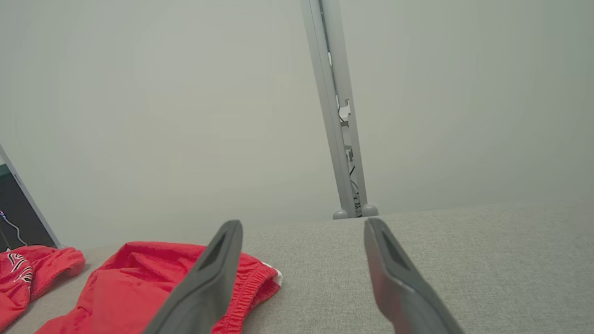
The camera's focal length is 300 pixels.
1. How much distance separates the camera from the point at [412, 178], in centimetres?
69.7 centimetres
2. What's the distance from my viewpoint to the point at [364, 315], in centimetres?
24.6 centimetres
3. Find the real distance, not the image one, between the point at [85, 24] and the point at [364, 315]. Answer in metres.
0.860 metres
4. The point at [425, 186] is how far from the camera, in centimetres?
69.5 centimetres
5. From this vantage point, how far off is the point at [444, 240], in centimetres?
33.5 centimetres
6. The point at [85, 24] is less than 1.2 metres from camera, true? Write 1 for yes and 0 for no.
1
